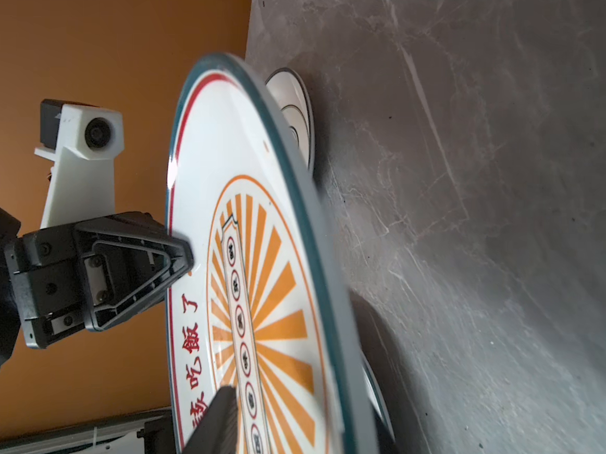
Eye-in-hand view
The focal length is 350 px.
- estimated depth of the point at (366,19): 29.8 cm
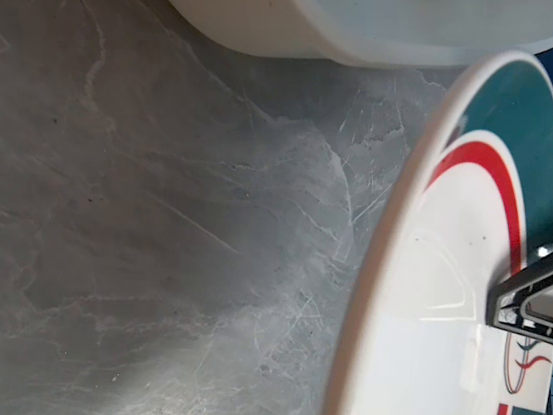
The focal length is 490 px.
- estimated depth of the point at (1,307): 18.5 cm
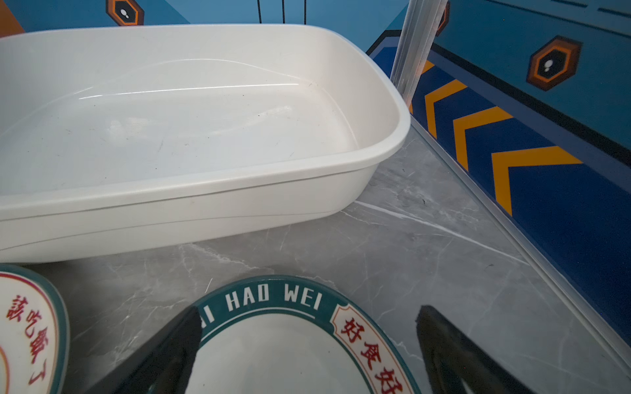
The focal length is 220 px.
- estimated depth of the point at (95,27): 31.6 cm
